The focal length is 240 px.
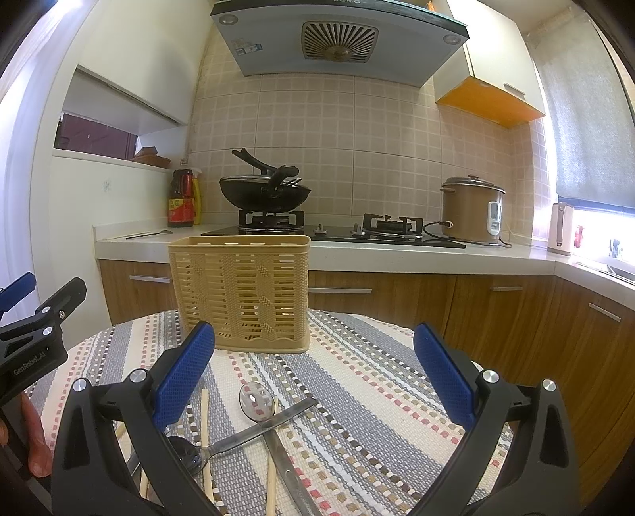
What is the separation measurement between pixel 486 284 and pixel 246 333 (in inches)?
23.43

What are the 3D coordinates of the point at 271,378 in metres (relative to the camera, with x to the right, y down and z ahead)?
(-0.051, 0.137, 0.252)

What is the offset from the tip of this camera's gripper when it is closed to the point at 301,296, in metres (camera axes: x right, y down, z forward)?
(-0.018, 0.009, 0.161)

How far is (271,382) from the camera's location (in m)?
0.247

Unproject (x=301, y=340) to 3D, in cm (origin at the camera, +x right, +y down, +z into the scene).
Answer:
(-1.9, 10.7, 30.6)

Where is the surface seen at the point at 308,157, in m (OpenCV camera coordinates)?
(-0.032, -0.445, 1.022)

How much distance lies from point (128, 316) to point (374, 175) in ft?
3.587

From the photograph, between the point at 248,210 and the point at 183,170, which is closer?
the point at 248,210

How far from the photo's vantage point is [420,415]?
0.621ft

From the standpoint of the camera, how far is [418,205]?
1066 millimetres

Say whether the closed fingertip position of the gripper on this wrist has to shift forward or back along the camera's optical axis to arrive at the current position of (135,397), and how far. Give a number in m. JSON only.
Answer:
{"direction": "back", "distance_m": 0.079}

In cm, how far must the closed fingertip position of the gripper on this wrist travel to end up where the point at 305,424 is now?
13.3

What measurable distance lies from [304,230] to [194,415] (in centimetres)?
66.4

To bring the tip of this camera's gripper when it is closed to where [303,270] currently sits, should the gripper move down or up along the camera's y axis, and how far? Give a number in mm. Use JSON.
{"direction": "up", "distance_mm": 22}

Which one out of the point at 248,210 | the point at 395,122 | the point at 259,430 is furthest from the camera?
the point at 395,122

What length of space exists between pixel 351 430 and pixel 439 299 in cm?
45.8

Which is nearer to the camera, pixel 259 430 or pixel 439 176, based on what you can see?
pixel 259 430

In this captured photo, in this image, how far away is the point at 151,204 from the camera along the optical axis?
786mm

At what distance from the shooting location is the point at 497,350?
1.925ft

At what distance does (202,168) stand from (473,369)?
3.995 feet

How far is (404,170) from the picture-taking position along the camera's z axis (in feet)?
3.394

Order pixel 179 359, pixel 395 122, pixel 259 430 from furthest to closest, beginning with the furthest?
pixel 395 122 > pixel 259 430 > pixel 179 359

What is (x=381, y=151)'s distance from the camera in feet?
3.337

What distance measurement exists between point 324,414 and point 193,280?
218mm

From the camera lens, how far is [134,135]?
3.129 feet

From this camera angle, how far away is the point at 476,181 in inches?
28.28
